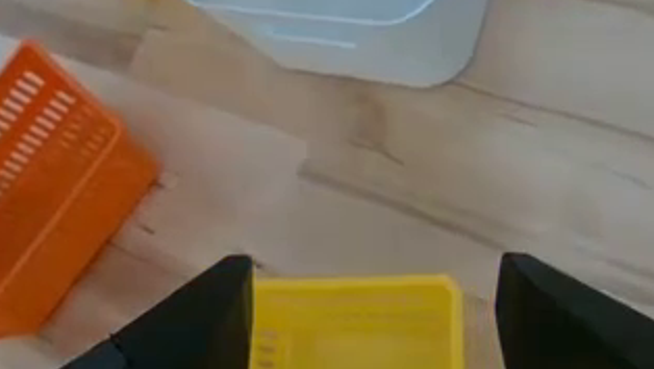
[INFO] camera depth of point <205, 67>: 17 inches.
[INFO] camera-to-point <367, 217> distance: 14 inches.
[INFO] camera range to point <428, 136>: 14 inches.
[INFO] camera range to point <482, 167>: 13 inches.
